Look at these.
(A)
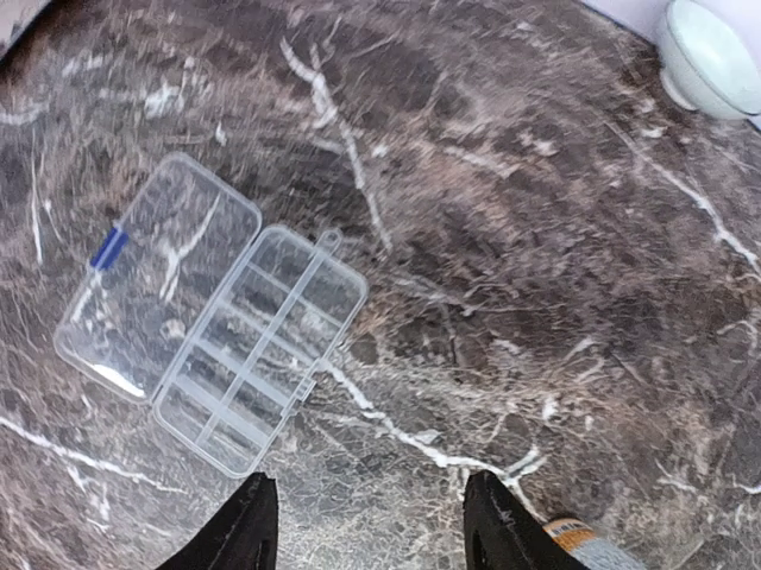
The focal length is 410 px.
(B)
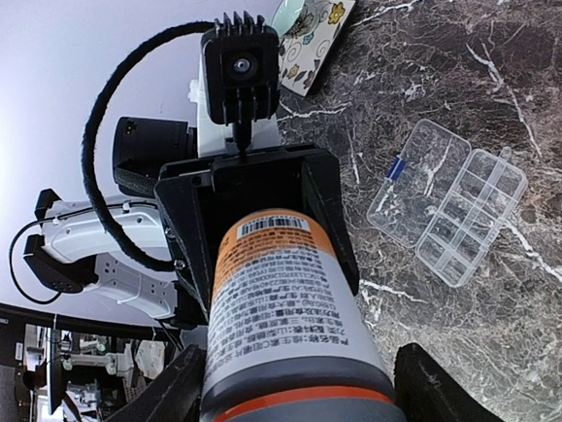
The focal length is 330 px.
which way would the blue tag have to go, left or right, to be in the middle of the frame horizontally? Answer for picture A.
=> right
